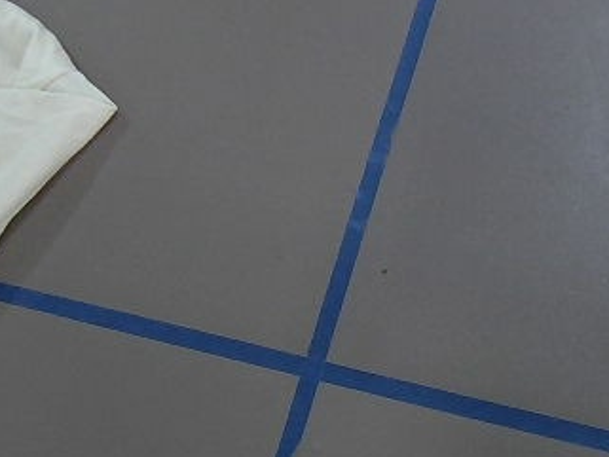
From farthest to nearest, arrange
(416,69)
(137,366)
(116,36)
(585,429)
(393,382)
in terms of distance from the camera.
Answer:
1. (116,36)
2. (416,69)
3. (137,366)
4. (393,382)
5. (585,429)

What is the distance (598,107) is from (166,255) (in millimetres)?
237

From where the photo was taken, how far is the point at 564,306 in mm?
414

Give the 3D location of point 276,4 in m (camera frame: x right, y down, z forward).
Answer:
(-0.015, -0.124, 0.511)

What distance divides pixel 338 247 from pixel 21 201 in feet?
0.56

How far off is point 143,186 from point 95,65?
83 millimetres

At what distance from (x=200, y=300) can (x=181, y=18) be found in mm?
168

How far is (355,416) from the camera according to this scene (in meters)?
0.41

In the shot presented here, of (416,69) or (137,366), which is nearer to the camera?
(137,366)

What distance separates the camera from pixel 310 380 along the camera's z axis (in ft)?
1.40

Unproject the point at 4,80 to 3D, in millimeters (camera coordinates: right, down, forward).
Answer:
(-166, -81, 527)

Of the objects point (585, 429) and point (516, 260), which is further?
point (516, 260)

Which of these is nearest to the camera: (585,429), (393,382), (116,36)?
(585,429)

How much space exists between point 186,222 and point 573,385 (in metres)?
0.21

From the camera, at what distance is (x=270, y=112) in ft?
1.60

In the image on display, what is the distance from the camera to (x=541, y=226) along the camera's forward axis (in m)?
0.43

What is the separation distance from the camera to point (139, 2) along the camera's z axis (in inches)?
20.84

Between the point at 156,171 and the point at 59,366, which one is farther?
the point at 156,171

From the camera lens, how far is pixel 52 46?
0.52 m

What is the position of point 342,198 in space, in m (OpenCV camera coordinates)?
(0.020, -0.016, 0.460)

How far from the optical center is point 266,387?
430 millimetres

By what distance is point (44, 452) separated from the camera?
441mm

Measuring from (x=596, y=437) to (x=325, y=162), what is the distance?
0.20m
